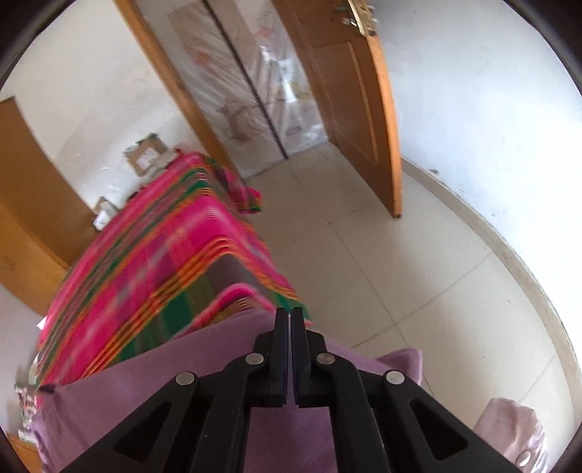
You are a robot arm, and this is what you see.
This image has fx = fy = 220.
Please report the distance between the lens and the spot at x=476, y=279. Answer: 65.0 cm
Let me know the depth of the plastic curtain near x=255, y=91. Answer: 124.9 cm
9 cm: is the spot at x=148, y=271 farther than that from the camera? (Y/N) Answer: Y
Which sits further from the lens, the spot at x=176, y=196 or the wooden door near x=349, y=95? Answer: The wooden door near x=349, y=95
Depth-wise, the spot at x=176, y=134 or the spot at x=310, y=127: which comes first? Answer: The spot at x=176, y=134
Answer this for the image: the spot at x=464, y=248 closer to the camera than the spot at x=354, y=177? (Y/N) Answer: Y
